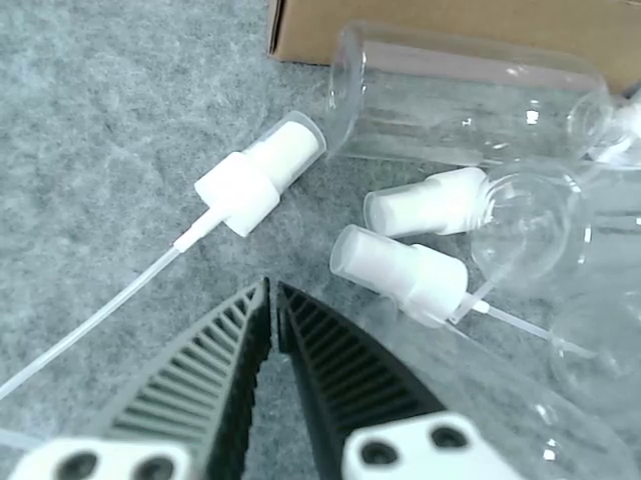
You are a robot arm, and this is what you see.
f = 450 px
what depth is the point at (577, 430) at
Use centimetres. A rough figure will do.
17 centimetres
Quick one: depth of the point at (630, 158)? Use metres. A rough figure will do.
0.19 metres
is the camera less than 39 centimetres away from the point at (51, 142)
yes
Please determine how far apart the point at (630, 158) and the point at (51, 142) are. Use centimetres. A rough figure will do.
22 centimetres
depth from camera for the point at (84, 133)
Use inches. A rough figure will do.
6 inches
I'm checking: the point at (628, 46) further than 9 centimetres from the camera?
yes
